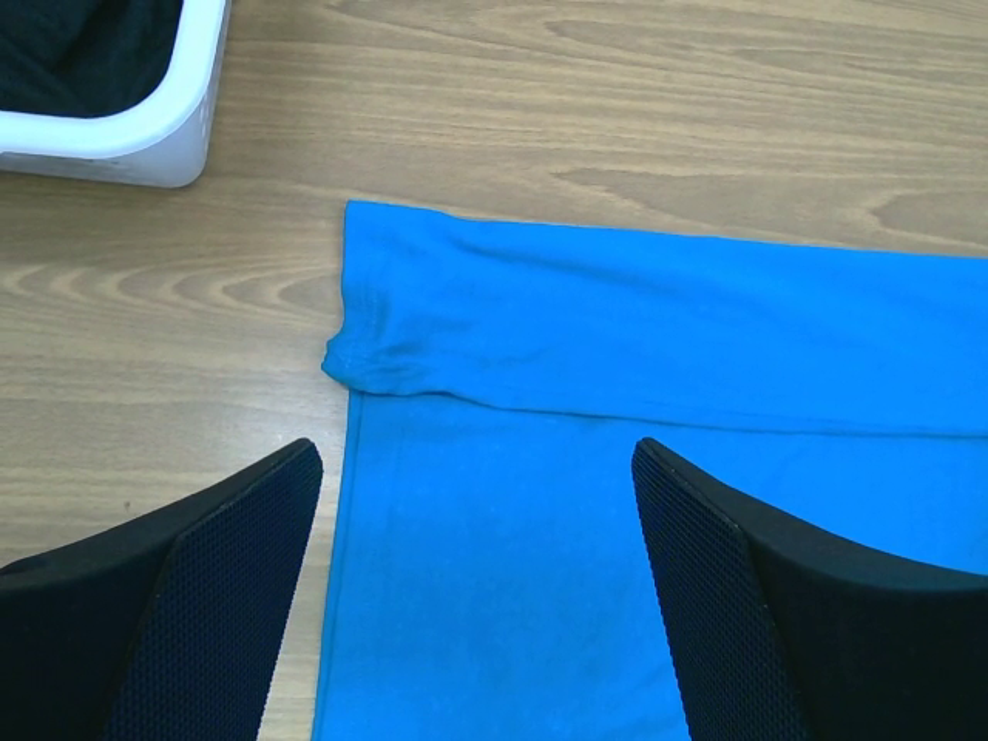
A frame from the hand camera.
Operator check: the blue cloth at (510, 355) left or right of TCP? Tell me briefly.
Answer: From what I can see, right.
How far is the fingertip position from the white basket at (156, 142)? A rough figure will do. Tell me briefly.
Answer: 16 centimetres.
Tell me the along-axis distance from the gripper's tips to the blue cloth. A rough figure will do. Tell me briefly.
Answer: The blue cloth: 12 centimetres.
